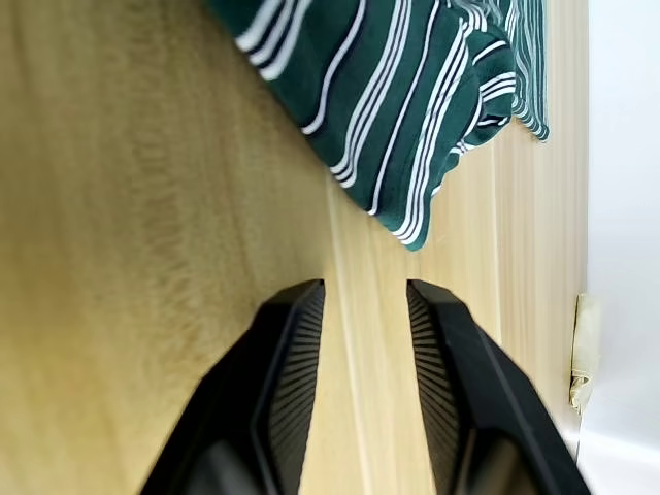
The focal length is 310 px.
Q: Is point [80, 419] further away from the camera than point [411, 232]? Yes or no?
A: no
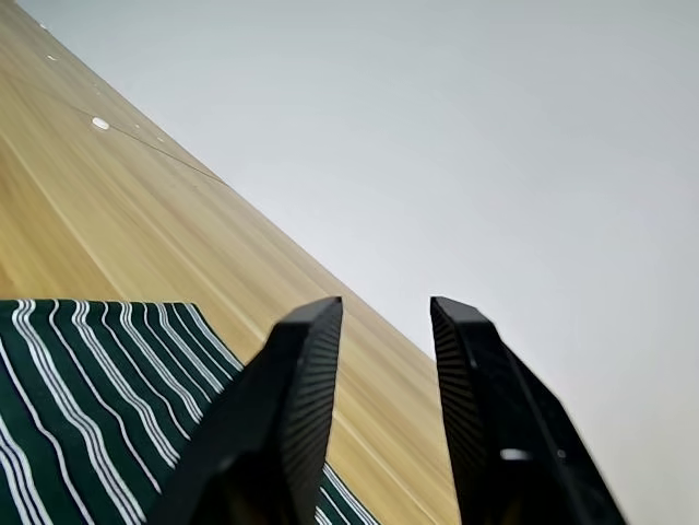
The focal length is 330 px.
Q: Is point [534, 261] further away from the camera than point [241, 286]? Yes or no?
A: yes
